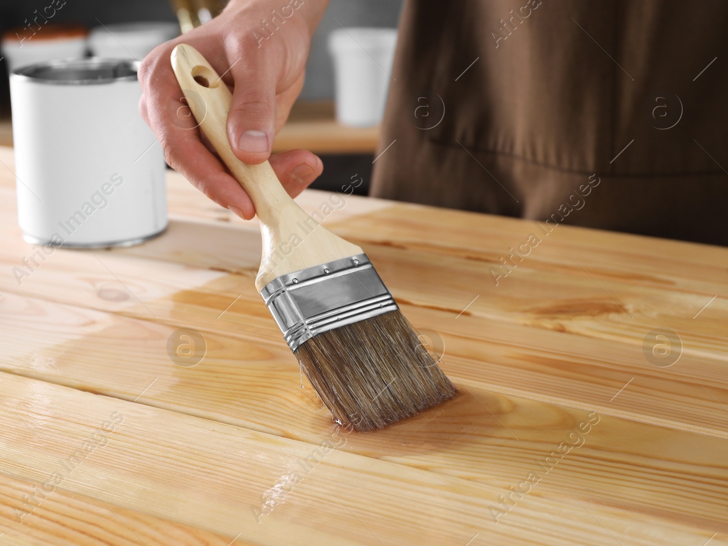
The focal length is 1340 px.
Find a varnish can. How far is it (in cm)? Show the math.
Location: (86, 155)
Edge pixels: (59, 62), (109, 244)
Apparent size = sqrt((109 - 59)^2 + (244 - 62)^2) = 189 px
True size ≈ 11.7 cm
Distance from the camera = focal length * true size / apparent size = 1340 * 11.7 / 189 = 83.0 cm
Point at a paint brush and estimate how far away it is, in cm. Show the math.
Location: (322, 286)
Edge pixels: (173, 49), (405, 417)
Apparent size = sqrt((405 - 173)^2 + (417 - 49)^2) = 435 px
True size ≈ 21.4 cm
Distance from the camera = focal length * true size / apparent size = 1340 * 21.4 / 435 = 65.9 cm
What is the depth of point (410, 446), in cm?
61.6
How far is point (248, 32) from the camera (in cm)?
77.9
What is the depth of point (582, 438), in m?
0.62
